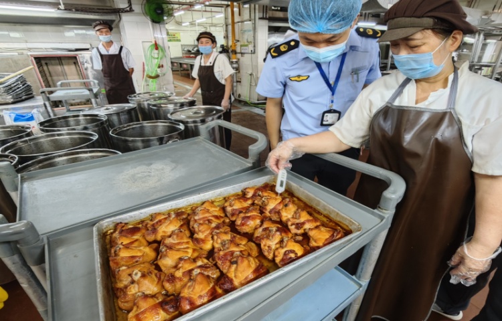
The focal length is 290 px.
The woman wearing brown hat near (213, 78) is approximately 43.1 cm in width.
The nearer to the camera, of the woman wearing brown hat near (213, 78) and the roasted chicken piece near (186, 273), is the roasted chicken piece.
